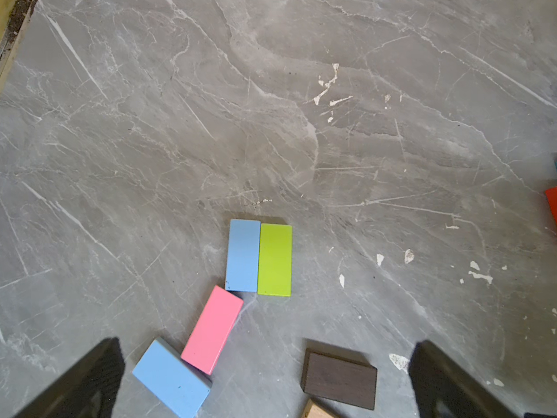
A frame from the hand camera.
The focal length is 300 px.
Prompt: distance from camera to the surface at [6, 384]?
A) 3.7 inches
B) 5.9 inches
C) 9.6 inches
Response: C)

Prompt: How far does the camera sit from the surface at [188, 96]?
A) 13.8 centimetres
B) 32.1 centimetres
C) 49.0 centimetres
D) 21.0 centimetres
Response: B)

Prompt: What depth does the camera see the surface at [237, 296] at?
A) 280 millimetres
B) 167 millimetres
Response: A)

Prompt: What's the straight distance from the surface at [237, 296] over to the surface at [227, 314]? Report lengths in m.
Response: 0.022 metres

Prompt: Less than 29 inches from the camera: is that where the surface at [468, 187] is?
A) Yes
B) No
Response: A)

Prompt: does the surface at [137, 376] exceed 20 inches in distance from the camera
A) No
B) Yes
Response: A)

